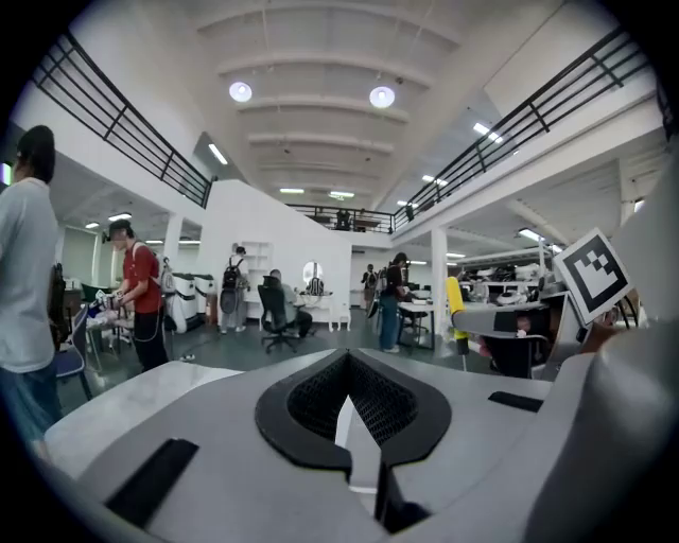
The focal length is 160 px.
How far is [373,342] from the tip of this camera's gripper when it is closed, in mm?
2758

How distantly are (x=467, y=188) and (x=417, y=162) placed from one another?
98.54 inches

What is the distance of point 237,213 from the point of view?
313.6cm

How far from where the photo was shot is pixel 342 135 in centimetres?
426.3

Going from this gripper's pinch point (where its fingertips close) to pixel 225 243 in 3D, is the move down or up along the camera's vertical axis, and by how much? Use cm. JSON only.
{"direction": "up", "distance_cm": 66.7}

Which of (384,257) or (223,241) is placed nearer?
(223,241)

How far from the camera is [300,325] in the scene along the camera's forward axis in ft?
7.750

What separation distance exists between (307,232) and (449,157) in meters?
5.362

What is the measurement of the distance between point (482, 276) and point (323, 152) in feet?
19.307

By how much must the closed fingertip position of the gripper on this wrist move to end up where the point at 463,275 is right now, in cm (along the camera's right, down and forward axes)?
(209.9, 1.9, 233.6)

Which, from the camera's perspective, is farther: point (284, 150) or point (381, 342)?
point (284, 150)

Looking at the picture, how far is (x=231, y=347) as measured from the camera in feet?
6.222

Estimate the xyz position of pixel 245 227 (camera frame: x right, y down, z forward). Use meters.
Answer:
(-2.154, -0.964, 3.151)

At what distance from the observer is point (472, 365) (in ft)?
5.205

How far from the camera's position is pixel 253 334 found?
2476 millimetres

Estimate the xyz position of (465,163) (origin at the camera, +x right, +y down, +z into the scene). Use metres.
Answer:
(2.439, -2.157, 2.392)

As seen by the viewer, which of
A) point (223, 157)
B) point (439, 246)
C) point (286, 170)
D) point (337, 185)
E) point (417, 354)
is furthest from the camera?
point (337, 185)

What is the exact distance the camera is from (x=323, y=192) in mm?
6929

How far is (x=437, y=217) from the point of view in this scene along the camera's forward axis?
2.969 m

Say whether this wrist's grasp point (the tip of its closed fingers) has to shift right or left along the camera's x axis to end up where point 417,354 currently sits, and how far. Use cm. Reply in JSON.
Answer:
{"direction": "right", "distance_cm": 106.1}

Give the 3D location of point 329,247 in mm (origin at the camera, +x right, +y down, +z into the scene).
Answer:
(-310, -521, 3507)

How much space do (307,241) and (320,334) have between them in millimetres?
1952

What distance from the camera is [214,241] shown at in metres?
3.017

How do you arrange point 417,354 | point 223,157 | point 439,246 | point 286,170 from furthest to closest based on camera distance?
point 286,170 > point 223,157 > point 439,246 > point 417,354

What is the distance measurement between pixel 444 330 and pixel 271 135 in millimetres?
7236

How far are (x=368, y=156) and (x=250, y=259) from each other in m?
5.185

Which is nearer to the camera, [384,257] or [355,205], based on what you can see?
[384,257]
